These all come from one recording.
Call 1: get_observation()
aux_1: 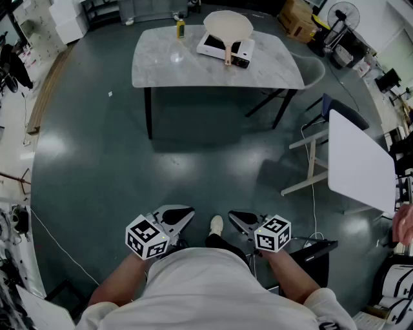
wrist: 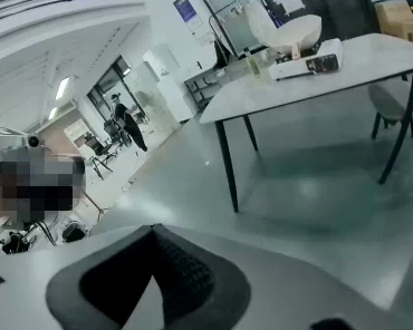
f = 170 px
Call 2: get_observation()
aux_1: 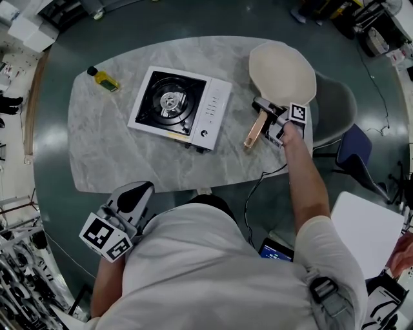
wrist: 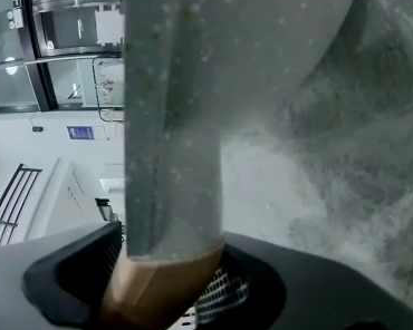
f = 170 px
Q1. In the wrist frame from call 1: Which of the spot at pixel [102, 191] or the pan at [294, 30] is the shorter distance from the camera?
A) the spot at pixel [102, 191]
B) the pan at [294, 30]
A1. B) the pan at [294, 30]

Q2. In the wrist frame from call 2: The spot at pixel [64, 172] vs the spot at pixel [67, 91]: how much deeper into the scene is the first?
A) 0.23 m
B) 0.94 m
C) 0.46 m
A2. C) 0.46 m

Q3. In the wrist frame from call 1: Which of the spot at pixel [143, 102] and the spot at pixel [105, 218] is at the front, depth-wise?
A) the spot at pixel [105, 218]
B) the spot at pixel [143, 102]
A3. A) the spot at pixel [105, 218]

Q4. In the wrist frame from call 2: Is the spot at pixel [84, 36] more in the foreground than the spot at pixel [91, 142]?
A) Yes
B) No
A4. A) Yes

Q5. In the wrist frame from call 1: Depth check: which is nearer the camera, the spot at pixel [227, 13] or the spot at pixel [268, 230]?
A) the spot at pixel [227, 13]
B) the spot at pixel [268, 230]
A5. B) the spot at pixel [268, 230]

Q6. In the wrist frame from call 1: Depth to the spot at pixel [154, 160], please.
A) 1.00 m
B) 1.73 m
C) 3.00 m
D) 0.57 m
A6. C) 3.00 m

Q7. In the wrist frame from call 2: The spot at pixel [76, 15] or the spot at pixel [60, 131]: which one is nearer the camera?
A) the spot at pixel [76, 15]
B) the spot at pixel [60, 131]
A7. A) the spot at pixel [76, 15]

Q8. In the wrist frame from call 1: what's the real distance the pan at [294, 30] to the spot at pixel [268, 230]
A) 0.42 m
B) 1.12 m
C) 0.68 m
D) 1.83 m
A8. B) 1.12 m

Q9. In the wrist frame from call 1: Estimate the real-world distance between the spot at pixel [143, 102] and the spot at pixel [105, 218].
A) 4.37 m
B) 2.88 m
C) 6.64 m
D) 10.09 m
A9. B) 2.88 m

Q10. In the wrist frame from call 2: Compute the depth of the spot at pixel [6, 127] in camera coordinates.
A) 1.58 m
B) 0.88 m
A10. A) 1.58 m

